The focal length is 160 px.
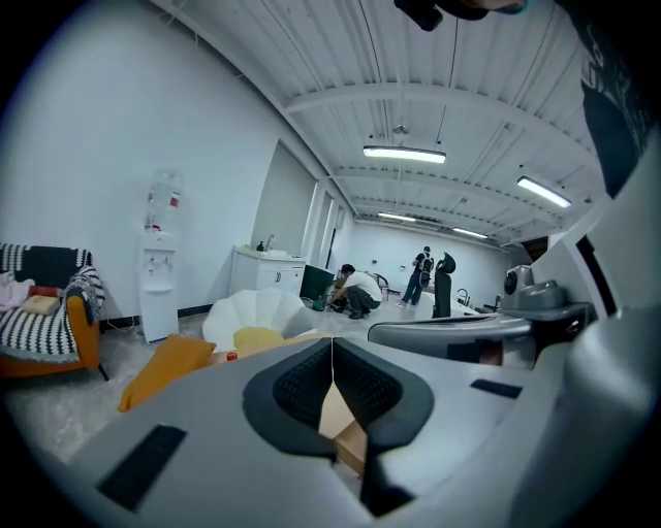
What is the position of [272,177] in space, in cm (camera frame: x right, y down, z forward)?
(-83.4, -125.3, 201.5)

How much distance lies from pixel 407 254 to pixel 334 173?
310.1cm

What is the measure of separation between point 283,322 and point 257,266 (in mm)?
642

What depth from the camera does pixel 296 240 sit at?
300.8 centimetres

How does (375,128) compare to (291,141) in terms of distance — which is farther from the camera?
(291,141)

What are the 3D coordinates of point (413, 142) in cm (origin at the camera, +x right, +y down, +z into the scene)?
(123.9, -181.7, 182.0)

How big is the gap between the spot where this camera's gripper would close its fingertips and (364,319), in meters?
2.562

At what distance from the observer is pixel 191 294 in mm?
1273

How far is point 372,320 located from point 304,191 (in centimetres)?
265.9

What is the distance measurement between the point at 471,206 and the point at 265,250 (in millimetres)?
4594

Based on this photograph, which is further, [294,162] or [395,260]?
[395,260]

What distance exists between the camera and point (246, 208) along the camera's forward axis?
1.694 m

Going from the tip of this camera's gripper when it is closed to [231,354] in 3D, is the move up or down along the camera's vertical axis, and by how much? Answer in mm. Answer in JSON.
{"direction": "down", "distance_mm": 189}

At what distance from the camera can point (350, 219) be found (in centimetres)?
482.0

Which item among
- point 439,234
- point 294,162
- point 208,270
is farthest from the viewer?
point 439,234

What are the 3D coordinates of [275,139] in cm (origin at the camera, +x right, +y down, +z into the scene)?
(-75.0, -171.5, 174.7)

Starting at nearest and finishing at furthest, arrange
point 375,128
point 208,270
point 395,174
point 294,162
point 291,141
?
point 208,270, point 375,128, point 291,141, point 294,162, point 395,174

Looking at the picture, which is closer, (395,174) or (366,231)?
(395,174)

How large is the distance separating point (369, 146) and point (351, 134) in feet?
1.521

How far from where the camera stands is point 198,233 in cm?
124.9

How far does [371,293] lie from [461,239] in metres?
3.904

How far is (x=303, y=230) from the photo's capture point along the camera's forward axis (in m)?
3.119

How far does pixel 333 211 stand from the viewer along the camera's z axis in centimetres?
418.2

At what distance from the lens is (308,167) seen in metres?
2.585

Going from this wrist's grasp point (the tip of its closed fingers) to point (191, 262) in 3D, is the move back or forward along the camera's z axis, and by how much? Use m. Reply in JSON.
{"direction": "forward", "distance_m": 1.122}

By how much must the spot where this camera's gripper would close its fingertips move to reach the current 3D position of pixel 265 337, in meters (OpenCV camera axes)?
(-0.498, 0.507, 0.977)

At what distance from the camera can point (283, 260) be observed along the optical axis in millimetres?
1839
